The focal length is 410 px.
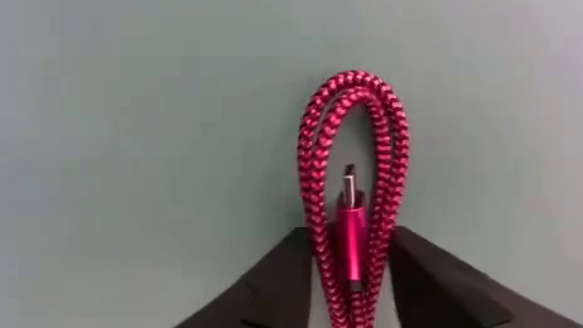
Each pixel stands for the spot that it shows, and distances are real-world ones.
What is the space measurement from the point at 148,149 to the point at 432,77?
0.229ft

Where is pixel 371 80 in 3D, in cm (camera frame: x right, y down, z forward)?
(1.8, -1.9, 9.2)

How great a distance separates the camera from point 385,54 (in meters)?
0.095

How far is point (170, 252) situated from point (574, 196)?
10.7 cm

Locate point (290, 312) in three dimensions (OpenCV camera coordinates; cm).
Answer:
(0.0, 2.6, 7.1)

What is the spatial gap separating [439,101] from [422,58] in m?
0.011

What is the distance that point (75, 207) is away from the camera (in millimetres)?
101

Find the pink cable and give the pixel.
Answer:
(351, 227)

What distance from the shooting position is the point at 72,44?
0.310 ft

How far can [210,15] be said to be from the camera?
0.306ft

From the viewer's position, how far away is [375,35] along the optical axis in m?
0.094

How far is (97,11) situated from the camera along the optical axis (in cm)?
9.3

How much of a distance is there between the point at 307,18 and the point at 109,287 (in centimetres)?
8.3

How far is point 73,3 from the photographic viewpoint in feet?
0.305

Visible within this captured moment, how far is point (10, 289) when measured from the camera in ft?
0.347
